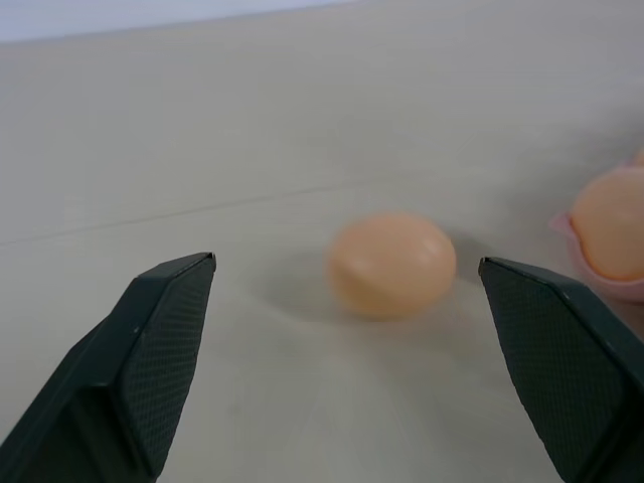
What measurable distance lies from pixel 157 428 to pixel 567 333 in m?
0.073

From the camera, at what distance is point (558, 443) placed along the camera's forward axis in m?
0.070

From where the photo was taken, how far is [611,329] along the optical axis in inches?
2.54

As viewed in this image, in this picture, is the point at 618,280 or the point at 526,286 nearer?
the point at 526,286

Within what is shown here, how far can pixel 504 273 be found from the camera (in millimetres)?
92

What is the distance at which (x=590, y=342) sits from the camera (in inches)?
2.51

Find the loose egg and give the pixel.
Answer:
(390, 263)

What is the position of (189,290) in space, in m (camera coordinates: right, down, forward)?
(-0.027, 0.010, 0.083)

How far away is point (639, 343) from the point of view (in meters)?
0.063

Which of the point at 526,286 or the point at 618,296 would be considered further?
the point at 618,296

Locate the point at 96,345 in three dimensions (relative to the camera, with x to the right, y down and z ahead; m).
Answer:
(-0.035, 0.016, 0.061)

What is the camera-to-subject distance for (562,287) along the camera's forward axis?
74 millimetres

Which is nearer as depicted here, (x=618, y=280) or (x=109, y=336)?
(x=109, y=336)

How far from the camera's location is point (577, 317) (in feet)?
0.220

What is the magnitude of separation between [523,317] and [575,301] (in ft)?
0.043

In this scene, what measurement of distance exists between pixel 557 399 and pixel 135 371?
0.072 m

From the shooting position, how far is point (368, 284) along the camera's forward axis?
158mm

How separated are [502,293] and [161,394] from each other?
7.5 centimetres
